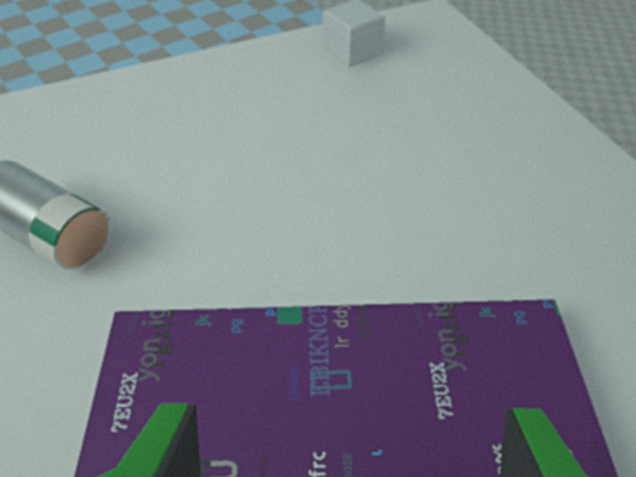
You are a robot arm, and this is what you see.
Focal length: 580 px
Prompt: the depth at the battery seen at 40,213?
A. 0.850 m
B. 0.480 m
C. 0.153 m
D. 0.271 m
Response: D

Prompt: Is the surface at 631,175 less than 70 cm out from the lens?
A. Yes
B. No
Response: A

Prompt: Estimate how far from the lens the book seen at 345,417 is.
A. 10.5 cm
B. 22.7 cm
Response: B

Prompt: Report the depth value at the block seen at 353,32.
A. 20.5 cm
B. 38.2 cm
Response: B

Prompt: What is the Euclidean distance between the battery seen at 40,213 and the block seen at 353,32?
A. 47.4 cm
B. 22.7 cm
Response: B

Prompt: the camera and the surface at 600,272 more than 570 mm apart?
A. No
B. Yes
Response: A

